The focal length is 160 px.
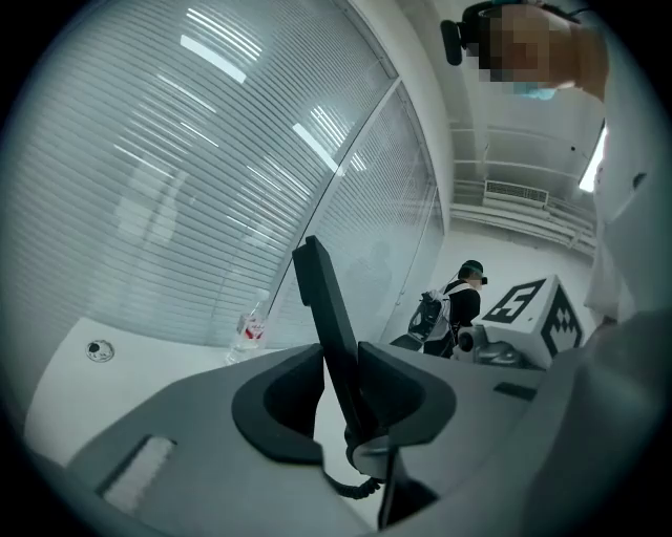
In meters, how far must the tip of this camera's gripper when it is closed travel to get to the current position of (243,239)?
0.41

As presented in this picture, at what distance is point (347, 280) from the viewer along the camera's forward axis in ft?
2.49

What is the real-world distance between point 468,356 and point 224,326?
0.55 metres

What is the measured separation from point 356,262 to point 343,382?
27.46 inches

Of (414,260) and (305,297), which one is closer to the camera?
(305,297)

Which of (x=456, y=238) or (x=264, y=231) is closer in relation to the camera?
(x=264, y=231)

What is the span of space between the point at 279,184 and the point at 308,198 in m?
0.11

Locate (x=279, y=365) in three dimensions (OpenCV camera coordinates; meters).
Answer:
(-0.028, 0.047, 0.068)

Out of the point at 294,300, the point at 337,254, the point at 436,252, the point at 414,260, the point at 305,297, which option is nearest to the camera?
the point at 305,297

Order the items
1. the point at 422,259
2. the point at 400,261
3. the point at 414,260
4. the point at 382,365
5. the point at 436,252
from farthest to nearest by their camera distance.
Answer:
the point at 436,252, the point at 422,259, the point at 414,260, the point at 400,261, the point at 382,365

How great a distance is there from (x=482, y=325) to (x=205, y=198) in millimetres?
522

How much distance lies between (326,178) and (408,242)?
0.91 m

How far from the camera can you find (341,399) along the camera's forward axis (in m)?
0.09

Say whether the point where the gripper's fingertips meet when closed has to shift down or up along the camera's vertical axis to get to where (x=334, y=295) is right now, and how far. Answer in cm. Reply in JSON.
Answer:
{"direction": "up", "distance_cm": 3.5}

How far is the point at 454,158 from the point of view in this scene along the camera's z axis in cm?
164.9

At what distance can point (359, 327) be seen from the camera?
981 mm

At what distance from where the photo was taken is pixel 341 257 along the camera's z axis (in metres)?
0.69

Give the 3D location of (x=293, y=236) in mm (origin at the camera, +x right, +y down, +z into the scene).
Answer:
(-143, -103, 492)

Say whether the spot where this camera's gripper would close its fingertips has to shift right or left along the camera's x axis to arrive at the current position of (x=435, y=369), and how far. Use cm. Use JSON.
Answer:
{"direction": "right", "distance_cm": 3.5}

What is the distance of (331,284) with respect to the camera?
0.11 metres

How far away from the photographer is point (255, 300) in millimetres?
340

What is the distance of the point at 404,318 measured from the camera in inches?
64.22

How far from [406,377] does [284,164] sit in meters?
0.52

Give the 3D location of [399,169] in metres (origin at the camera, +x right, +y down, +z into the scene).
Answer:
(0.372, -0.602, 0.835)

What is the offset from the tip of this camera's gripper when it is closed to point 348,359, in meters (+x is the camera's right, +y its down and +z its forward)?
(-0.002, 0.004, -0.018)

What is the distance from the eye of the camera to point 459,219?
2.17m
